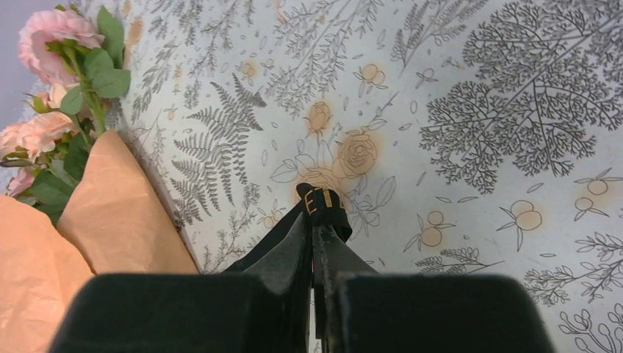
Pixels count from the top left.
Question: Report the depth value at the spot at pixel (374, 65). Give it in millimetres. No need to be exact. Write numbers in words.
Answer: one hundred ninety-eight millimetres

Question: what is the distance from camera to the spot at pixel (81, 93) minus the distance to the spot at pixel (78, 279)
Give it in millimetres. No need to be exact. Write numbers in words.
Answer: eighty-six millimetres

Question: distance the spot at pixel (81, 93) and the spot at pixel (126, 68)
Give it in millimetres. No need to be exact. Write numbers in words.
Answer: fifty-six millimetres

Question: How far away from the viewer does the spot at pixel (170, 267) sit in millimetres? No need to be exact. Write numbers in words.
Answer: two hundred sixty-five millimetres

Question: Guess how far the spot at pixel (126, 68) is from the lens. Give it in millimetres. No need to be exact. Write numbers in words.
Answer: three hundred sixty-one millimetres

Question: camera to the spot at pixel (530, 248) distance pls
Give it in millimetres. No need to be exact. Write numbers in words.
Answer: one hundred fifty-three millimetres

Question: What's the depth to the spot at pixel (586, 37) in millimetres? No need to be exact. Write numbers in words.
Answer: one hundred forty-three millimetres

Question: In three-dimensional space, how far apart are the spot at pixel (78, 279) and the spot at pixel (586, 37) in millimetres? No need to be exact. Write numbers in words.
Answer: three hundred sixty-one millimetres

